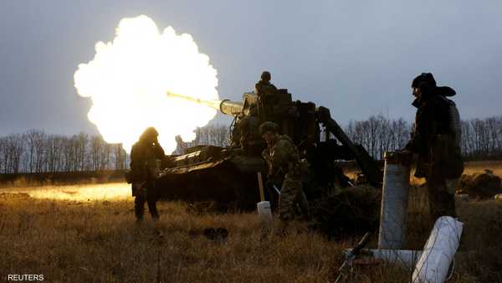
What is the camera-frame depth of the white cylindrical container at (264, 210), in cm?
800.8
